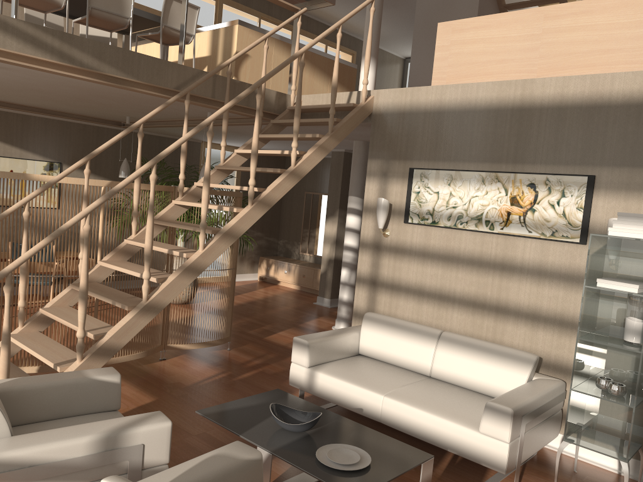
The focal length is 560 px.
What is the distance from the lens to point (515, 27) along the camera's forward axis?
176 inches

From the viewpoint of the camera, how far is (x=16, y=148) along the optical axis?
23.4 ft

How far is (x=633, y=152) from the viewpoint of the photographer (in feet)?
12.3

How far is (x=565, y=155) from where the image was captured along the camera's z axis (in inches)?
159

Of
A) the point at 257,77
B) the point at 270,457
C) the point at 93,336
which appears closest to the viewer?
the point at 270,457

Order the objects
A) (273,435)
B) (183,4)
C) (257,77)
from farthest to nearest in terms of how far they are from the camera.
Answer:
(257,77)
(183,4)
(273,435)

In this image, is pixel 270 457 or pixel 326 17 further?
pixel 326 17

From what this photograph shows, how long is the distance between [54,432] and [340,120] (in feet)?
11.4

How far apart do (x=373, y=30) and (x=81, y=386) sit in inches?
213

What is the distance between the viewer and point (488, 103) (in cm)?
442

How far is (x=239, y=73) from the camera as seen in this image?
658cm

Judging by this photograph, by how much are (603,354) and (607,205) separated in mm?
1019

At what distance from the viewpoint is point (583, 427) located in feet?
12.0

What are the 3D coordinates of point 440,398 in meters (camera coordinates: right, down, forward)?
(0.80, 1.06, 3.74)

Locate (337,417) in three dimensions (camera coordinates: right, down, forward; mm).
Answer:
(101, 1112, 3504)

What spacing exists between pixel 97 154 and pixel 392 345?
2732mm

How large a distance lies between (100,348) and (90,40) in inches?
93.0

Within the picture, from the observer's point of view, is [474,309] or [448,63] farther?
[448,63]

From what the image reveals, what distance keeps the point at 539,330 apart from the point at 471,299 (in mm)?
580

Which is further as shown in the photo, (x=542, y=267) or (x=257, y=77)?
(x=257, y=77)

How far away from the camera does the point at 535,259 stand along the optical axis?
4172mm

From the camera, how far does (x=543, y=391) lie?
3522mm

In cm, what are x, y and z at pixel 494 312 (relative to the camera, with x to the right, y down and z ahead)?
(136, 56, 439)
